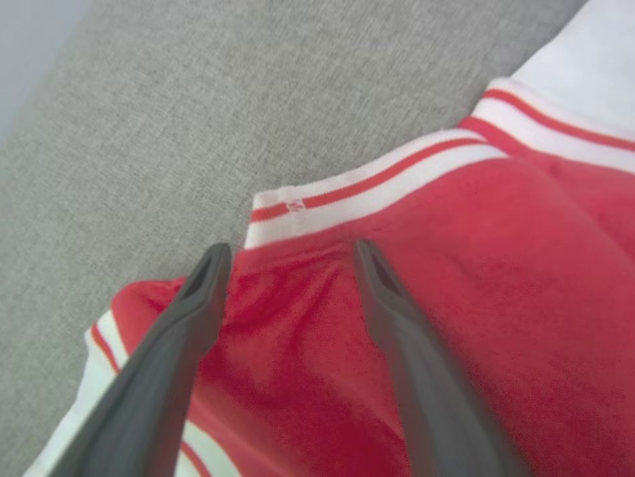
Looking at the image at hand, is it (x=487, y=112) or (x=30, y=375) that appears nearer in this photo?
(x=487, y=112)

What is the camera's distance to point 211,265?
9.1cm

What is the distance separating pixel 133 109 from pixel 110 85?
0.022m

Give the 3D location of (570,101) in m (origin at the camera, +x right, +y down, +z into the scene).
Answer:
(0.084, -0.046, 0.106)

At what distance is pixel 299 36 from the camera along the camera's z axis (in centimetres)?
12.8

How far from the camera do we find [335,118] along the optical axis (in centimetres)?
12.0

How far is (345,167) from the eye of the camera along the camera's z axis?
0.116 m

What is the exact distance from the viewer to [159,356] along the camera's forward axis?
0.067 m

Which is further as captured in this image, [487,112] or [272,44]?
[272,44]

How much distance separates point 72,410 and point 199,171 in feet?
0.348

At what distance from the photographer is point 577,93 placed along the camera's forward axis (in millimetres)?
106

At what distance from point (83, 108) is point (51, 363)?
0.379 ft

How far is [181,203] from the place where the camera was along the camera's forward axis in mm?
126

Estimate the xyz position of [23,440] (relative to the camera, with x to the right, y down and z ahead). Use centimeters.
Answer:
(-12.1, 8.4, 12.4)

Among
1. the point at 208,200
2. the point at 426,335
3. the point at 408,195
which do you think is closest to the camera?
the point at 426,335

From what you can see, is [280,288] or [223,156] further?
[223,156]

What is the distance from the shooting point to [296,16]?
12.9 centimetres

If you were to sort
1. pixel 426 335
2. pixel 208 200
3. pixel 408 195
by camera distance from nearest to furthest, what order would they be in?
pixel 426 335 → pixel 408 195 → pixel 208 200

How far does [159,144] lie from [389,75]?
0.319 ft

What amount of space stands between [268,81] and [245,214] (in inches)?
2.17

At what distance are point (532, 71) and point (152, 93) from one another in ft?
0.494

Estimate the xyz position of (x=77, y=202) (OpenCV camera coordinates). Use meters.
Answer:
(-0.107, -0.016, 0.137)

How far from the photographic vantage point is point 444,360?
2.66 inches
